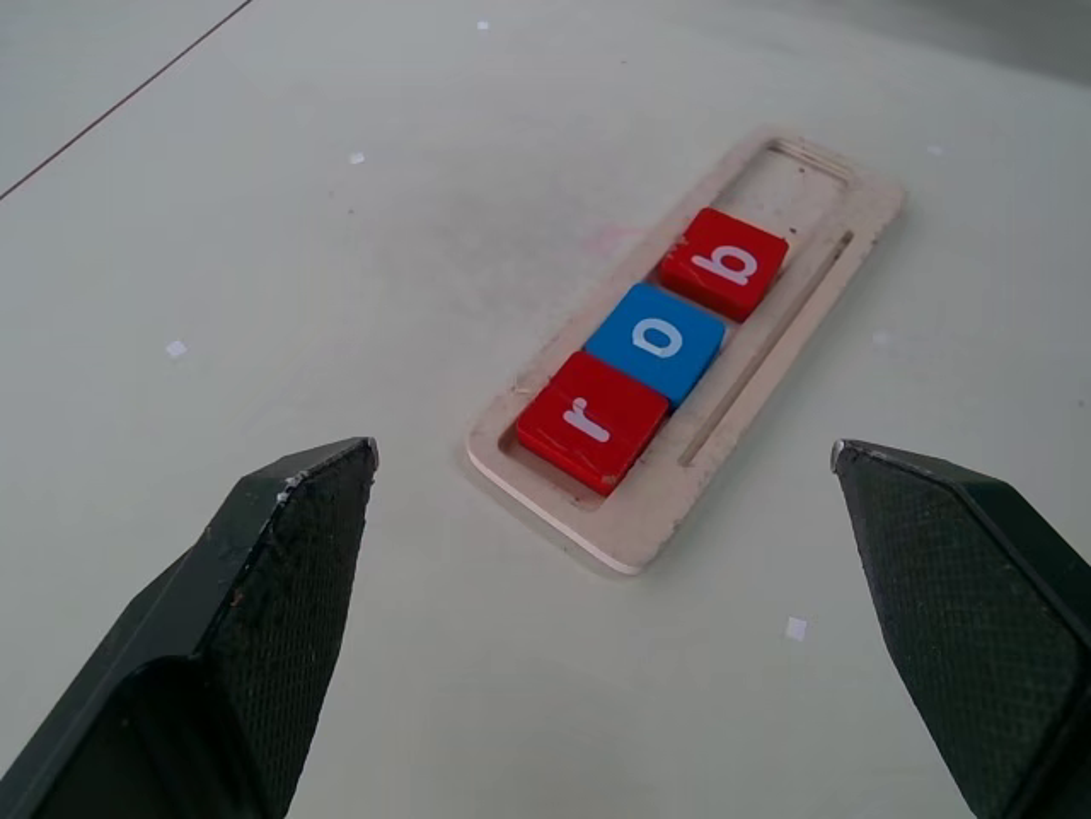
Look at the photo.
Operator: Which of the blue block @ (660, 340) or the wooden tray @ (781, 183) could be photographed in full against the smaller backdrop?
Robot: The blue block.
Operator: Scanning the photo from its right edge to its left, does the centre come before or after the wooden tray @ (781, 183)?
Robot: After.
